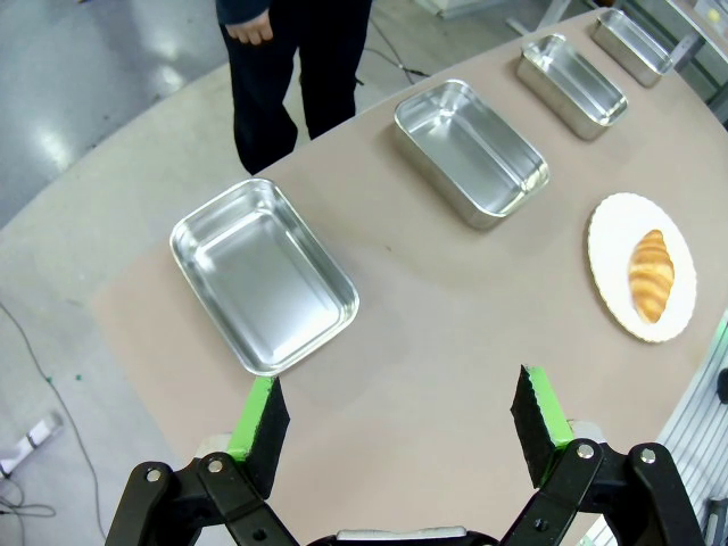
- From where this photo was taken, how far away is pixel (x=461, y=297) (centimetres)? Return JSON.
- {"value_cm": 45.5}
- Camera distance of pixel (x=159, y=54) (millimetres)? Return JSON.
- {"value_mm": 1627}
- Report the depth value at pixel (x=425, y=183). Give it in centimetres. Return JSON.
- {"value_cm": 49.3}
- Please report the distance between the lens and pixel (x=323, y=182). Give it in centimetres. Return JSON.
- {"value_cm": 47.8}
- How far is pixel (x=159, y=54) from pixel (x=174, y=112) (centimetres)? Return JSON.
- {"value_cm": 43.7}
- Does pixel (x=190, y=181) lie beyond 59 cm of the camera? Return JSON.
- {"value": true}
